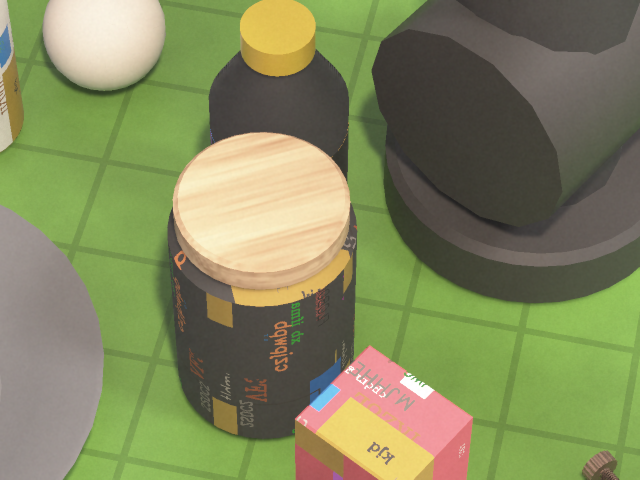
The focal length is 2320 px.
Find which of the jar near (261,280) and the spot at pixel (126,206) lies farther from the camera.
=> The spot at pixel (126,206).
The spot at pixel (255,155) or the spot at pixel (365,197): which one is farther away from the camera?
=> The spot at pixel (365,197).
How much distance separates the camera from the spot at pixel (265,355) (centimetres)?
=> 91.8 cm.
